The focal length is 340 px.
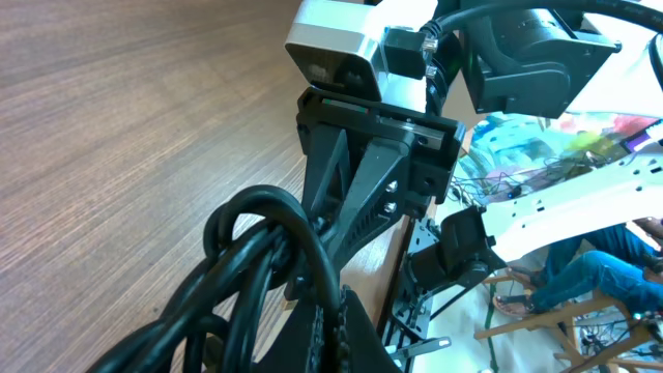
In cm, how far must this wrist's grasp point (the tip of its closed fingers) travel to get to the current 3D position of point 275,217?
3.0

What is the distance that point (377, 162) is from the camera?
174 mm

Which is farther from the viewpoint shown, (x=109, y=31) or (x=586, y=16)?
(x=109, y=31)

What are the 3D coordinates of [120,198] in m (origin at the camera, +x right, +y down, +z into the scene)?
(-0.223, 0.011, 0.351)

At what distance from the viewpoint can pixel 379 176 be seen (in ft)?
0.560

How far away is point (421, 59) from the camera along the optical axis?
0.150 meters

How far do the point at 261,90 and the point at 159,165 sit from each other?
24.0 centimetres

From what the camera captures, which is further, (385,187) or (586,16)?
(586,16)

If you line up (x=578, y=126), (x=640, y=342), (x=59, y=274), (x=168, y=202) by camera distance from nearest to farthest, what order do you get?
(x=59, y=274), (x=168, y=202), (x=640, y=342), (x=578, y=126)

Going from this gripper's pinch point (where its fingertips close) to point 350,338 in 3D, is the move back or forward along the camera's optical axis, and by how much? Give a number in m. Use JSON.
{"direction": "back", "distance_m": 0.030}

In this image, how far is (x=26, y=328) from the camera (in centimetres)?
26.1

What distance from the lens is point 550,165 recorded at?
2291mm

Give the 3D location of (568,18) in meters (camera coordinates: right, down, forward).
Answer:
(0.161, -0.116, 0.227)

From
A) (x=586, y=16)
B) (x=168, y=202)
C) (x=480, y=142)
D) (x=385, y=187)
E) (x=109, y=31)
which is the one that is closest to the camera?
(x=385, y=187)

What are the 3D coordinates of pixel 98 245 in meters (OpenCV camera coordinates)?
(-0.223, 0.055, 0.318)

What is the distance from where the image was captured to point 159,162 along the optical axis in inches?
15.62

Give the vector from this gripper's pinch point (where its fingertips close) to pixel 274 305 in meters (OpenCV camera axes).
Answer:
(-0.067, 0.103, 0.295)

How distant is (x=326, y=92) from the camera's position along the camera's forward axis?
19.6cm

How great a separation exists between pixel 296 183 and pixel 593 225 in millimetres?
371

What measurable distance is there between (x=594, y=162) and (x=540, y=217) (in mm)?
2199

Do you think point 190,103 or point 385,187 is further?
point 190,103

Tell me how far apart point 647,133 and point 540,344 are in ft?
4.579

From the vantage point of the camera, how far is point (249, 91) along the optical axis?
0.552 meters

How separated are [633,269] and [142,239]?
5.718 feet

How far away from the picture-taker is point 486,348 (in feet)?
5.672

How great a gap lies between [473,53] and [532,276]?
6.096 ft

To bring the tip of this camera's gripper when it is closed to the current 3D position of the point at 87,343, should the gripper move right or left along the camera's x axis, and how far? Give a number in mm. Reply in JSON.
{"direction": "left", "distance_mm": 203}
